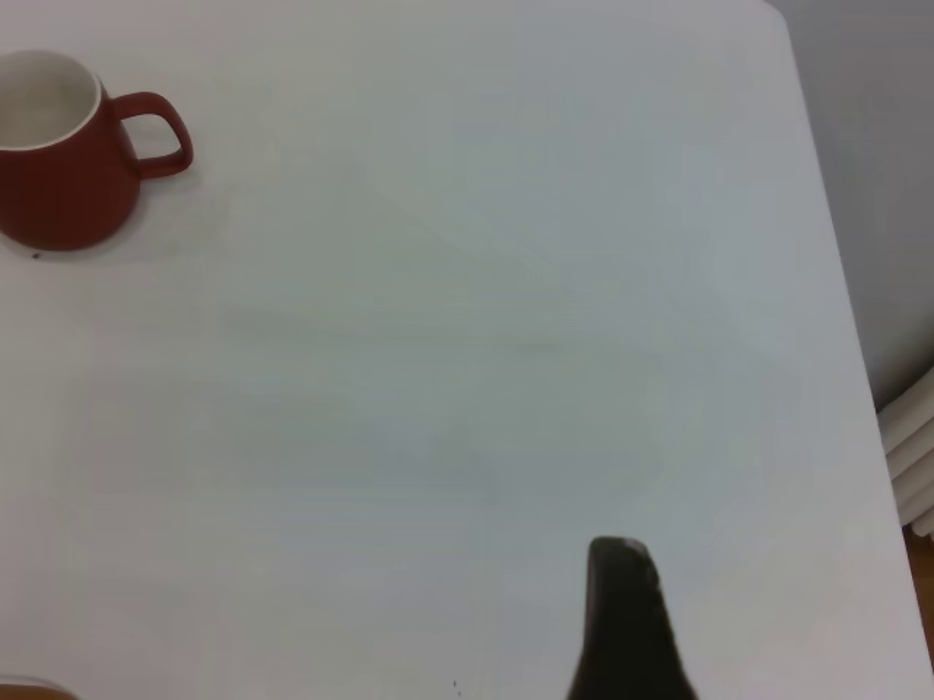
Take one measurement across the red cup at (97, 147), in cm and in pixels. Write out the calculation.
Real size ≈ 10.3 cm
Edge pixels: (97, 76), (97, 244)
Size in the image = 244 - 76 = 168 px
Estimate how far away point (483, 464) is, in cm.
50.0
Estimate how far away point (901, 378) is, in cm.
121.5
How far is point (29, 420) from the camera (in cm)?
48.8
